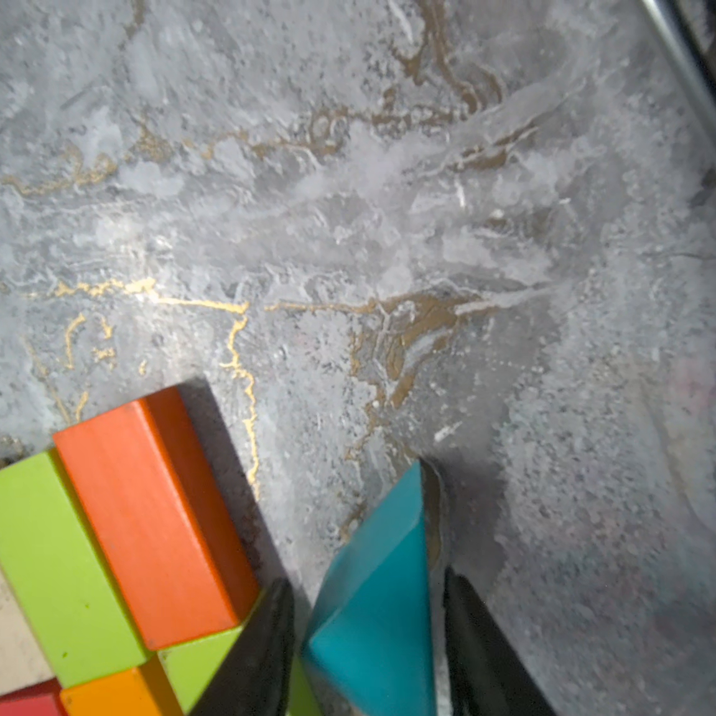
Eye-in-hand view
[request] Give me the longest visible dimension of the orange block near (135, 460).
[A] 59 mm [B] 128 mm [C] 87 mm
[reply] [A] 59 mm
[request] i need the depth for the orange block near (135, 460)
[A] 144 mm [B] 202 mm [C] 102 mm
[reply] [C] 102 mm
